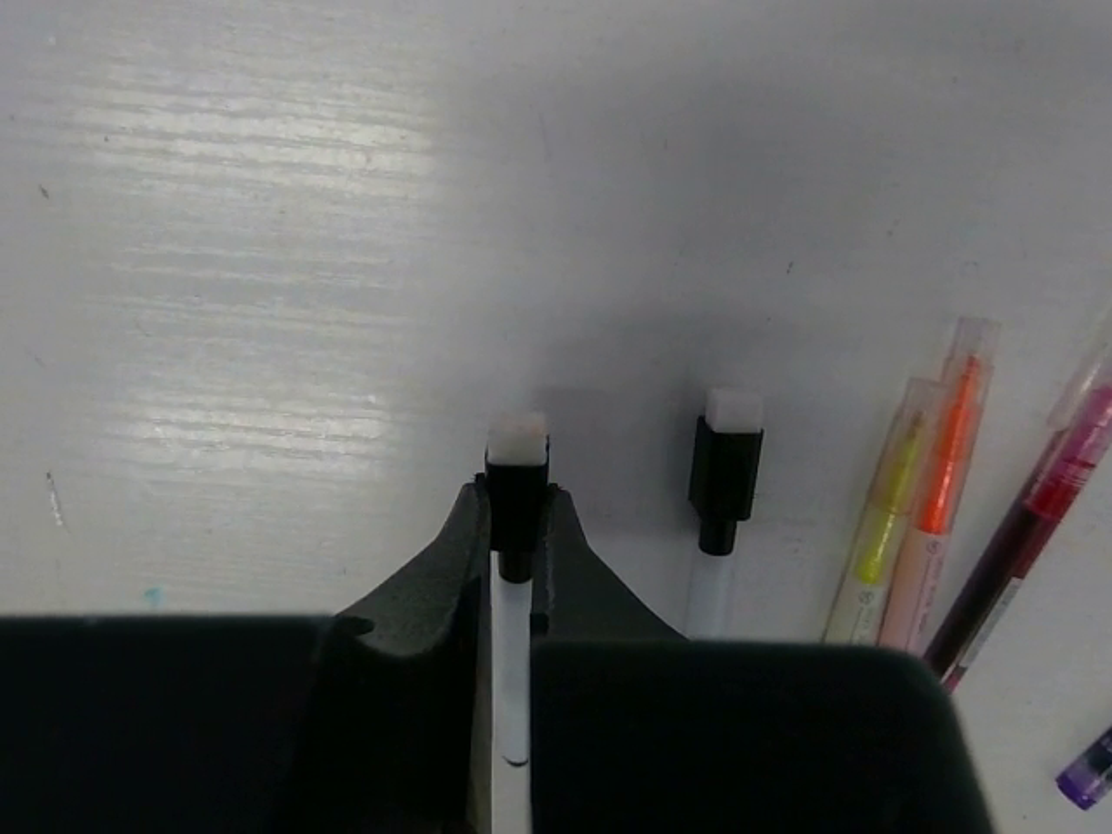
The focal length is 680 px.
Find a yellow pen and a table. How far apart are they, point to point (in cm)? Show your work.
Yellow pen: at (886, 523), depth ≈ 17.3 cm
Table: at (263, 209), depth ≈ 14.0 cm
Gap across the image ≈ 16.1 cm
Depth gap = 17.3 - 14.0 = 3.3 cm
Total distance = √(gap across the image² + depth gap²) = √(16.1² + 3.3²) = 16.4 cm
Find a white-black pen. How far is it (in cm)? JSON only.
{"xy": [516, 456], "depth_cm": 13.1}
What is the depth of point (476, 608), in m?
0.09
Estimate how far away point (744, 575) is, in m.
0.18
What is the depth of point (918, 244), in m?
0.15
